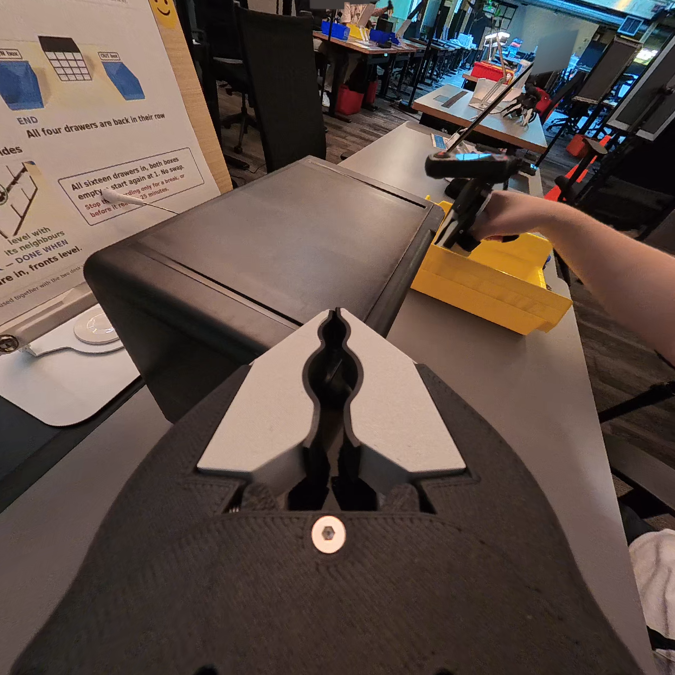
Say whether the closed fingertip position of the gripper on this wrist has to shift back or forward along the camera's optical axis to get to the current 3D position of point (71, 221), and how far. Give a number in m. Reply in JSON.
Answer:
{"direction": "forward", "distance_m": 0.063}

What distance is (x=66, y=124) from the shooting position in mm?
203

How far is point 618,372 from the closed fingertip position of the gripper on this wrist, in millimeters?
2188

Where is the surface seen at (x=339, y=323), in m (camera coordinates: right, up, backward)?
(0.001, 0.006, -0.124)

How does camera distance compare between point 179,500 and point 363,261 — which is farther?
point 363,261

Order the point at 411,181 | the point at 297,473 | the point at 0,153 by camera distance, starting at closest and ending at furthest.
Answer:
the point at 297,473
the point at 0,153
the point at 411,181

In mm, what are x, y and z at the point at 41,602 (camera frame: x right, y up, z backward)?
(-218, -195, -209)

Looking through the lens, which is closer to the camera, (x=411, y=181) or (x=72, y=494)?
(x=72, y=494)

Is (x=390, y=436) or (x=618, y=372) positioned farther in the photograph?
(x=618, y=372)

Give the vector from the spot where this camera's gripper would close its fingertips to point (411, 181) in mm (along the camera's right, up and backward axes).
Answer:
(264, 542, -860)

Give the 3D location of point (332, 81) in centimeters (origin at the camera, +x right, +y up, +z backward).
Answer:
(-6.9, 344.7, -381.2)

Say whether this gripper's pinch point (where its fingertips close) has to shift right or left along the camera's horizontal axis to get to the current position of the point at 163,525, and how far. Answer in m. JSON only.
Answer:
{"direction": "left", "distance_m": 0.033}

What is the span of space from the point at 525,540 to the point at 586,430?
1.661 ft

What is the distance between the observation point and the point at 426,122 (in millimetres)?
1688

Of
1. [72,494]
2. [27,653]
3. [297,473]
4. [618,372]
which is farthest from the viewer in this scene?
[618,372]

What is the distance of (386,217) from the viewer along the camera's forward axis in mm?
248

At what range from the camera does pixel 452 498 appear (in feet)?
0.194

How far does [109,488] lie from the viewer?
0.260 metres

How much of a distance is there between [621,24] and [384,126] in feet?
14.604

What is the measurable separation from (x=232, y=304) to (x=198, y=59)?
2499 millimetres

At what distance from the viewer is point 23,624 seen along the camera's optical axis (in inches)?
7.91

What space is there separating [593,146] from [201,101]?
2.274m

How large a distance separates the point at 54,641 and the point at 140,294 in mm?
137

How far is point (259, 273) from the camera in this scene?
0.167 metres

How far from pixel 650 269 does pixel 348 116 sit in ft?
15.474

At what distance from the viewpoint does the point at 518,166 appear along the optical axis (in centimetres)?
40.4

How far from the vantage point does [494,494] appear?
0.060 meters
